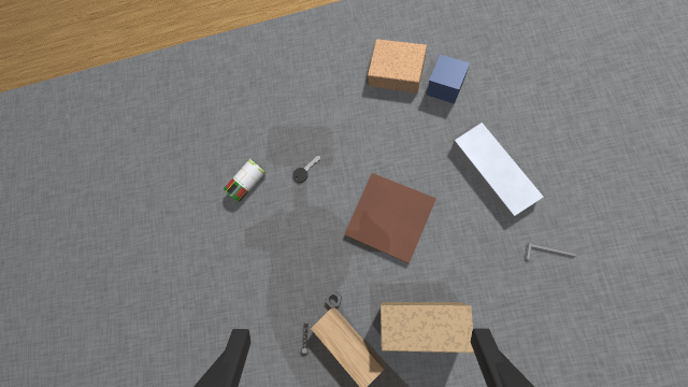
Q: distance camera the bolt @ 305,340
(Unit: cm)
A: 41.9 cm
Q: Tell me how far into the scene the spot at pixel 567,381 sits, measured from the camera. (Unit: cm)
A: 37.9 cm
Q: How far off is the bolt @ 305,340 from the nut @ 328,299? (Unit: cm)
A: 5.1 cm
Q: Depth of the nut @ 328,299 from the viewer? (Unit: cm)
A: 42.3 cm
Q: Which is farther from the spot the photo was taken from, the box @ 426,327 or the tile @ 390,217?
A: the tile
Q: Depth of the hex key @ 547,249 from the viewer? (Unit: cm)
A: 40.7 cm
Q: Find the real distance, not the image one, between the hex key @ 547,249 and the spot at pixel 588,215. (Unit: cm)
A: 6.1 cm
